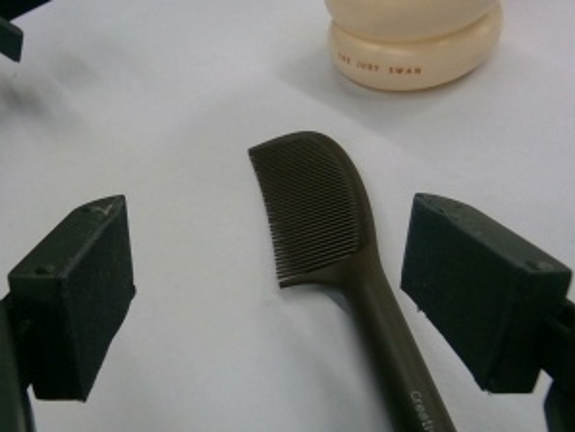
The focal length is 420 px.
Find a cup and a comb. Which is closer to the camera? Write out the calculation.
Cup: at (411, 37), depth ~ 22.8 cm
Comb: at (323, 218), depth ~ 20.5 cm
Compare the depths: 20.5 < 22.8
Answer: comb
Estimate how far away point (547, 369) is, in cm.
7.4
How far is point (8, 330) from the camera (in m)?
0.064
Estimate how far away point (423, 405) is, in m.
0.136
